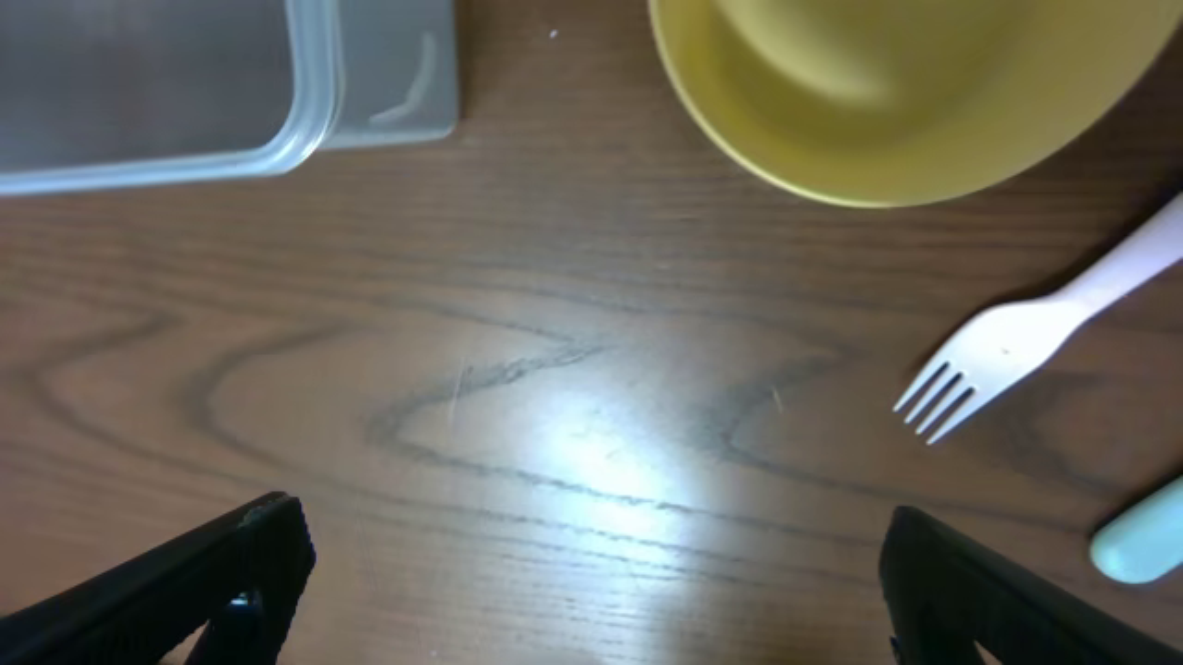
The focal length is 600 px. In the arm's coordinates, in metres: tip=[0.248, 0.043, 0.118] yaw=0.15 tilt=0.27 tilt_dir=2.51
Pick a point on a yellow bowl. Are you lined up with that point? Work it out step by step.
Yellow bowl: at (884, 102)
Where the gripper would land: (656, 341)
Error right in the picture ≈ 0.068 m
Error up in the picture ≈ 0.081 m
Picture right, in the arm's axes = (cos(yaw), sin(yaw)) = (cos(0.15), sin(0.15)) = (0.989, 0.149)
Picture up, in the arm's axes = (-sin(yaw), cos(yaw)) = (-0.149, 0.989)
Move = error right * picture right + error up * picture up = 0.068 * (0.989, 0.149) + 0.081 * (-0.149, 0.989) = (0.055, 0.090) m
Target = tip + move = (0.248, 0.043) + (0.055, 0.090) = (0.303, 0.133) m
Length of the move = sqrt(0.055^2 + 0.090^2) = 0.105 m
Lined up (within 0.02 m)? 0.105 >= 0.02, so no
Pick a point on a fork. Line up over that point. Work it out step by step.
Fork: at (1008, 340)
Where the gripper would land: (656, 341)
Error right in the picture ≈ 0.113 m
Error up in the picture ≈ 0.008 m
Picture right, in the arm's axes = (cos(yaw), sin(yaw)) = (cos(0.15), sin(0.15)) = (0.989, 0.149)
Picture up, in the arm's axes = (-sin(yaw), cos(yaw)) = (-0.149, 0.989)
Move = error right * picture right + error up * picture up = 0.113 * (0.989, 0.149) + 0.008 * (-0.149, 0.989) = (0.111, 0.025) m
Target = tip + move = (0.248, 0.043) + (0.111, 0.025) = (0.359, 0.068) m
Length of the move = sqrt(0.111^2 + 0.025^2) = 0.114 m
Lined up already (within 0.02 m)? 0.114 >= 0.02, so no
